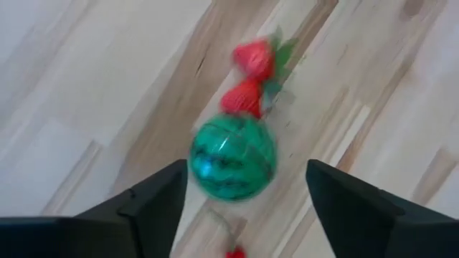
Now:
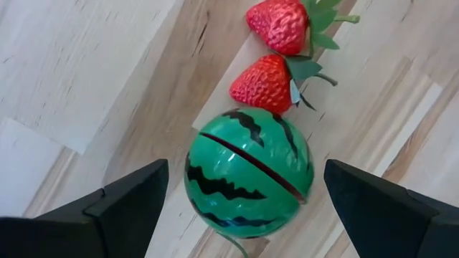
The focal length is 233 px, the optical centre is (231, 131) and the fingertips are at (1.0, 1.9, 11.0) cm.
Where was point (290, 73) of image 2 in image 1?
[261, 91]
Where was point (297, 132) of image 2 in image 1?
[267, 133]
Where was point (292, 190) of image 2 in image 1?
[262, 168]
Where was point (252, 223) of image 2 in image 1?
[237, 183]
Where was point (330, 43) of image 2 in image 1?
[289, 72]
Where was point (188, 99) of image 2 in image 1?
[190, 107]
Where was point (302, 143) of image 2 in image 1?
[270, 141]
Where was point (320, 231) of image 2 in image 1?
[286, 216]
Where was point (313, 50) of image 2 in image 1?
[279, 76]
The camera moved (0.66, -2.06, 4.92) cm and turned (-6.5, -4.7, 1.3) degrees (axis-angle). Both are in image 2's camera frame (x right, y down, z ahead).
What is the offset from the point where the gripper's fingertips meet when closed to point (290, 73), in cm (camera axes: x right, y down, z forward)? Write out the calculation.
In image 1: (261, 91)
Lens distortion: small
Without the rotation = (261, 91) rotated by (6.5, 4.7, -1.3) degrees = (281, 61)
Disparity in y = 61 − 73 = -12 px
Pixels from centre = 61 − 131 = -70 px
Depth = (focal length × move down − pixels from centre × move ahead) / disparity = (233 × (-2.06) − (-70) × 4.92) / (-12) = (-479.98 − (-344.4)) / (-12) = -135.58 / (-12) = 11.3 cm
Right of the camera = (x − centre x) × depth / focal length = (290 − 231) × 11.3 / 233 = 2.9 cm
Down from the camera = (y − centre y) × depth / focal length = (73 − 131) × 11.3 / 233 = -2.8 cm
From the fingertips = (right, down, depth) − fingertips = (2.9, -2.8, 11.3) − (1.0, 1.9, 11.0) = (1.9, -4.7, 0.3) cm
Would the fingertips close on that exact spot? no
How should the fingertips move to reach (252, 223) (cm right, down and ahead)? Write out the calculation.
In image 1: (237, 183)
Lens distortion: small
Without the rotation = (237, 183) rotated by (6.5, 4.7, -1.3) degrees = (257, 156)
Disparity in y = 156 − 223 = -67 px
Pixels from centre = 156 − 131 = 25 px
Depth = (focal length × move down − pixels from centre × move ahead) / disparity = (233 × (-2.06) − 25 × 4.92) / (-67) = (-479.98 − 123) / (-67) = -602.98 / (-67) = 9.0 cm
Right of the camera = (x − centre x) × depth / focal length = (252 − 231) × 9.0 / 233 = 0.8 cm
Down from the camera = (y − centre y) × depth / focal length = (223 − 131) × 9.0 / 233 = 3.6 cm
From the fingertips = (right, down, depth) − fingertips = (0.8, 3.6, 9.0) − (1.0, 1.9, 11.0) = (-0.2, 1.7, -2.0) cm
Would the fingertips close on that exact spot? yes
